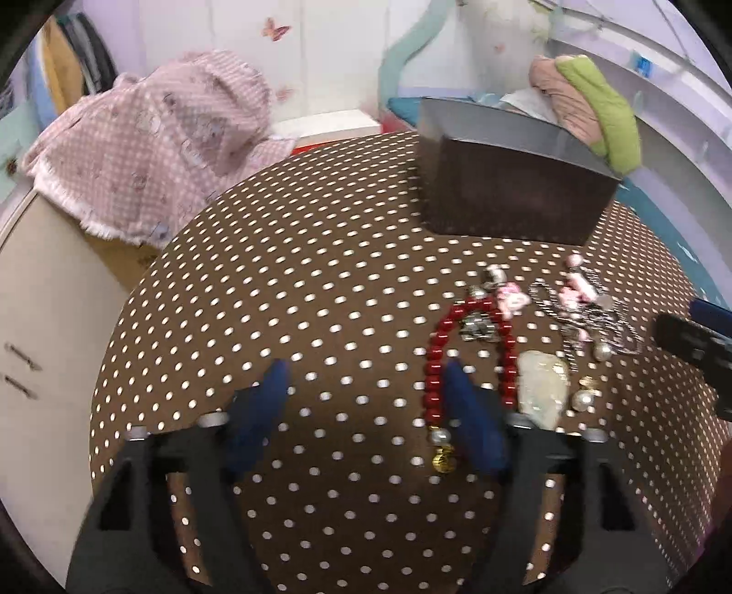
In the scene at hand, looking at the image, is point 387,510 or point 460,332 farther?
point 460,332

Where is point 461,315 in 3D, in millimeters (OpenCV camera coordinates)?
(49, 11, 139)

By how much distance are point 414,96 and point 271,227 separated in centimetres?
147.9

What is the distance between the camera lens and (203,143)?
595 mm

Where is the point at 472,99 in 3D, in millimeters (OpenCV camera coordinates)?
(610, -1126, 1249)

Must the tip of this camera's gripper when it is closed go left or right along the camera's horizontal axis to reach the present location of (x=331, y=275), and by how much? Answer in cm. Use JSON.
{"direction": "left", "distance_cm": 1.9}

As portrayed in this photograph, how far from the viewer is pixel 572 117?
0.77 m

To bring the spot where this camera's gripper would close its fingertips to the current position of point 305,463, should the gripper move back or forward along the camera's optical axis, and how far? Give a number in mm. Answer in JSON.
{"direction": "back", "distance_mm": 32}

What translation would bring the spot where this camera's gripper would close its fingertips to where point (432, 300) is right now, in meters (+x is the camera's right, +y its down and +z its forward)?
(0.035, -0.031, 0.016)

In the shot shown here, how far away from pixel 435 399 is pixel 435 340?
0.03 metres

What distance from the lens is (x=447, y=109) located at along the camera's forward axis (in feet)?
0.60

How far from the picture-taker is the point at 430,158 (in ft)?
0.57

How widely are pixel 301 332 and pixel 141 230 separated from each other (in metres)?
0.74

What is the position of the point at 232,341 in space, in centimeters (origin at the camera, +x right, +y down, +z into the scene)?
(-6.9, 2.4, 13.1)

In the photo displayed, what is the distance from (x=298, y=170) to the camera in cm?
22.7

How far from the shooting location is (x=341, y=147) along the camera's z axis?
25.5cm

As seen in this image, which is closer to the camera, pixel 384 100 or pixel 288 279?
pixel 288 279

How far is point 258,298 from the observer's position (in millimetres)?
147

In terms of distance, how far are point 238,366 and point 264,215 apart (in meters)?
0.12

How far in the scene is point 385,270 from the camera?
0.520 ft

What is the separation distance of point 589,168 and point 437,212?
0.11 metres

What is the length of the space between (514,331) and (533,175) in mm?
94

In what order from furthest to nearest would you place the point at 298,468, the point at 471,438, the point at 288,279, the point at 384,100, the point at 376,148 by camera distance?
the point at 384,100 → the point at 376,148 → the point at 288,279 → the point at 298,468 → the point at 471,438

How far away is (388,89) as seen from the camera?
1.15 metres

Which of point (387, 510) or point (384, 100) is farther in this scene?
point (384, 100)

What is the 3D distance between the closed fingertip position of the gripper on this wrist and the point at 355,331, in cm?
1.8

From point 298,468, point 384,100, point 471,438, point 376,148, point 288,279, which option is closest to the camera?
point 471,438
